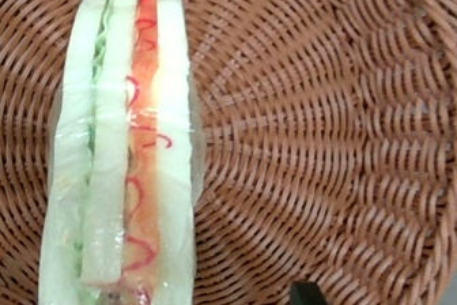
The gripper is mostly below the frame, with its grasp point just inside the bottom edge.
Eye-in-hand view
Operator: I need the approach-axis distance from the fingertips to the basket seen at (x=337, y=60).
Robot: Close to 11.4 centimetres.
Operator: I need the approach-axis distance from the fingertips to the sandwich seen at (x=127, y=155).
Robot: Close to 2.7 centimetres.
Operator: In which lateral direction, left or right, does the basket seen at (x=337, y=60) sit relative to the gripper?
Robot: Right for the basket seen at (x=337, y=60).
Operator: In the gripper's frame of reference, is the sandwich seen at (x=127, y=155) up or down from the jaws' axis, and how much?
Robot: Go 3.6 centimetres up.
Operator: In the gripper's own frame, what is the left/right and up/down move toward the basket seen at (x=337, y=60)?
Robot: Go 9.4 centimetres right and 6.5 centimetres up.
